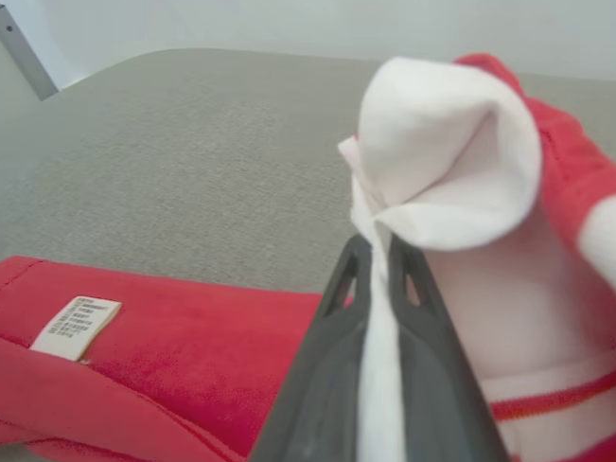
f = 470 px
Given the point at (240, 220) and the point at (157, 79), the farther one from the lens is the point at (157, 79).
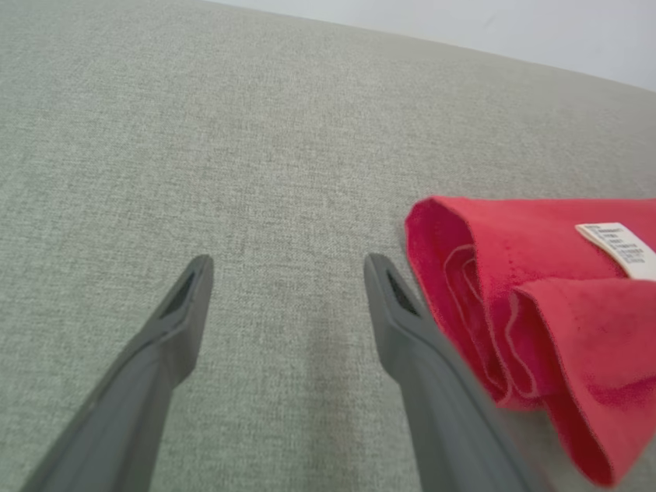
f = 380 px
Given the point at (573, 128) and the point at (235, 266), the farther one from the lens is the point at (573, 128).
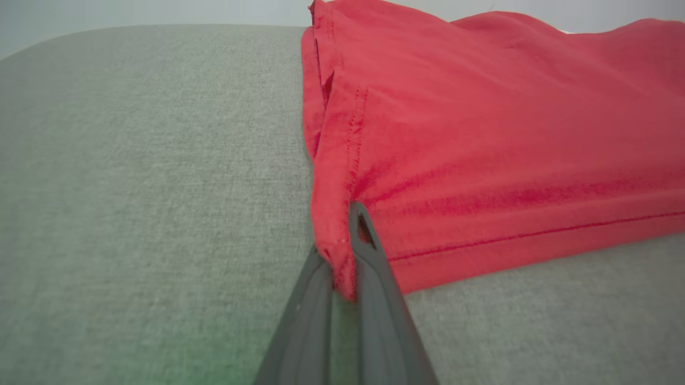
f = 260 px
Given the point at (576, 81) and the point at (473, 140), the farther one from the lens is the point at (576, 81).
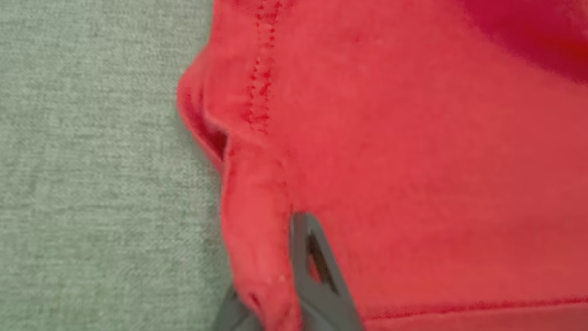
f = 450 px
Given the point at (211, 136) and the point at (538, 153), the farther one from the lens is the point at (538, 153).
